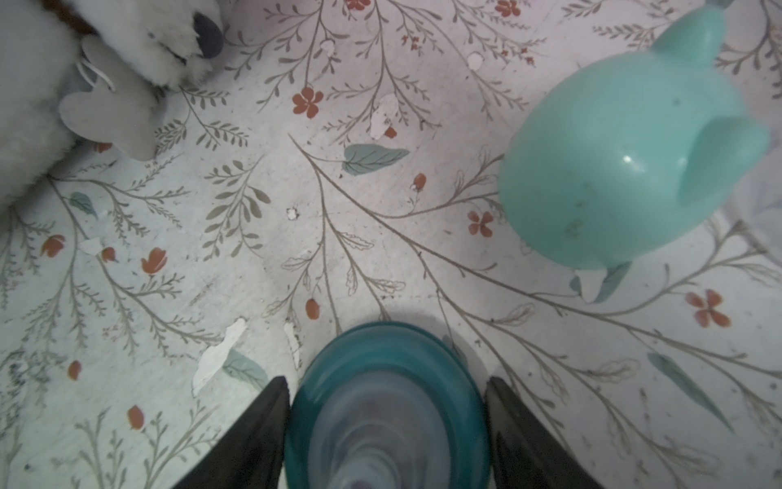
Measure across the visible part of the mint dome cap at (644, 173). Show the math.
True size ~ 5.8 cm
Edges: (589, 65), (678, 237)
Apparent size = sqrt((678 - 589)**2 + (237 - 65)**2) = 194 px
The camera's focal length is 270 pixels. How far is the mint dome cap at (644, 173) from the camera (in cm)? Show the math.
Depth = focal length * true size / apparent size = 270 * 5.8 / 194 = 8.1 cm
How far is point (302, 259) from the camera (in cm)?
12.2
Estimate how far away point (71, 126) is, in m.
0.117
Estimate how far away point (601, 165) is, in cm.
8.0
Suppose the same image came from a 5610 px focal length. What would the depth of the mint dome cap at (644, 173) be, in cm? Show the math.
Depth = focal length * true size / apparent size = 5610 * 5.8 / 194 = 167.7 cm
